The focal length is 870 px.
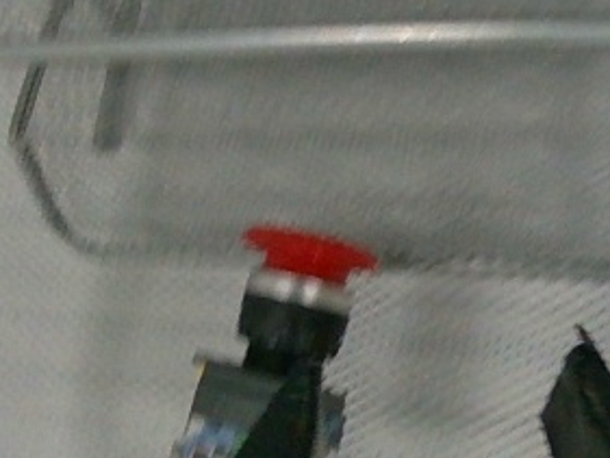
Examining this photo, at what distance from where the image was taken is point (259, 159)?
36.3 centimetres

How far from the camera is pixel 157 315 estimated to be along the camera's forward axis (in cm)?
35.0

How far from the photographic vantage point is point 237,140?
36.9 centimetres

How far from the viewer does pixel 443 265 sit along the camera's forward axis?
1.057ft

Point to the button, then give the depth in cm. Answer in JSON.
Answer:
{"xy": [287, 300], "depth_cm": 23.7}

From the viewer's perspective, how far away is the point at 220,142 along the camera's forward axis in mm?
371

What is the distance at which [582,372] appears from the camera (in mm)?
93

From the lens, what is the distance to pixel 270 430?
86 millimetres

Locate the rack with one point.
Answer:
[287,40]
